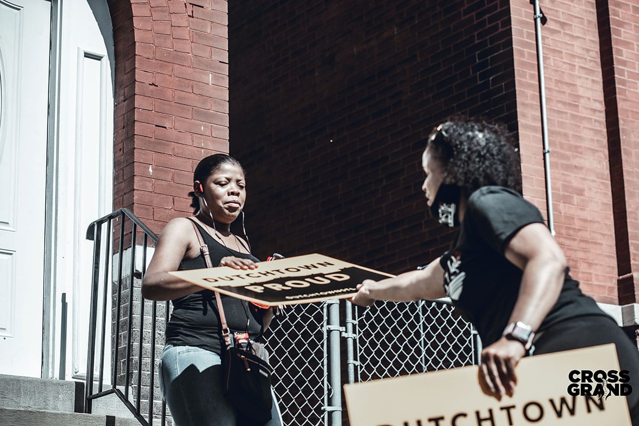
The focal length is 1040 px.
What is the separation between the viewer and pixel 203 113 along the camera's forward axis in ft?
25.5

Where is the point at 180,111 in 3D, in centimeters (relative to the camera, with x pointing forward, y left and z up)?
(764, 102, 75)

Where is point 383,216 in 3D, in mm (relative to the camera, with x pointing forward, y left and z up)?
(10812, -665, -36)

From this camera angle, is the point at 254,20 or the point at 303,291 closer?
the point at 303,291

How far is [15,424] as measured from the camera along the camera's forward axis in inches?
213

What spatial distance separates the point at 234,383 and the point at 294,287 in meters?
0.54

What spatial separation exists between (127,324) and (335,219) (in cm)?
471

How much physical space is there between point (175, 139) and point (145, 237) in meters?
1.10

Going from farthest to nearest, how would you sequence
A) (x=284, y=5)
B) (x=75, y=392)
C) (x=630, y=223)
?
(x=284, y=5), (x=630, y=223), (x=75, y=392)

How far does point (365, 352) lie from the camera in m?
10.7

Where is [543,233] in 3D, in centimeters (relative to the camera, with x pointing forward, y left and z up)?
(308, -67, -6)

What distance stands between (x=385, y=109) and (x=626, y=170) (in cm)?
259

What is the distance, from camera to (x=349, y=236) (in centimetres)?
1116

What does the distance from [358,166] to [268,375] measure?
22.4 ft

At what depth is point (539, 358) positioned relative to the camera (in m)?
3.02

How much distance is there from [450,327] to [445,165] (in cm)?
648

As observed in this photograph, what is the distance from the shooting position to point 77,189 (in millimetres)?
7227

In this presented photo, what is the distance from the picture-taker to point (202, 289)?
172 inches

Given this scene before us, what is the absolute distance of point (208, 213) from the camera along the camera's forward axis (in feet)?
15.5

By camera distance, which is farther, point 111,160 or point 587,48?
point 587,48

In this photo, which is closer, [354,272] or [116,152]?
[354,272]

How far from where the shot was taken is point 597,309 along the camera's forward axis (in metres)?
3.19

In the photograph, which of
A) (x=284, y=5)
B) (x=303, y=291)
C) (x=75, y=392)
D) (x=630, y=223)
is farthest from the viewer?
(x=284, y=5)
